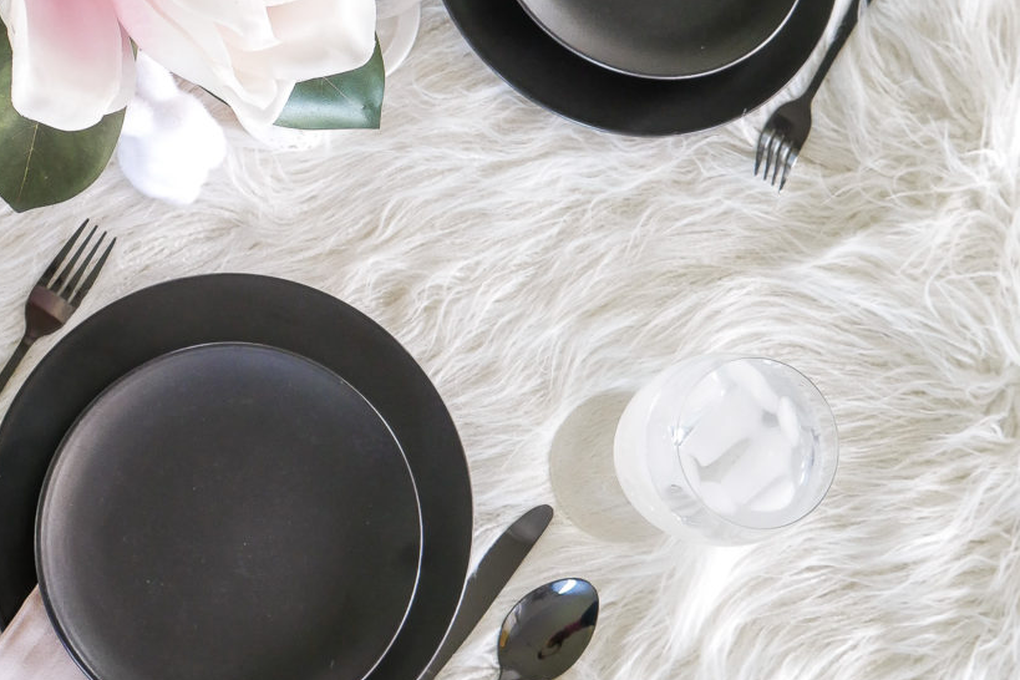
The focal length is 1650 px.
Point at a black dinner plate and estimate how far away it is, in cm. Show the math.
Position in the image: (268, 328)
Edges: (44, 363), (466, 562)
Size in the image = √((466 − 44)² + (562 − 363)²) = 467 px
True size ≈ 26.0 cm
Distance = focal length × true size / size in the image = 1650 × 26.0 / 467 = 91.9 cm
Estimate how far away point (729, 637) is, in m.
0.966
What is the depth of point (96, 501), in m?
0.879
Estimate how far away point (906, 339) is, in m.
1.020
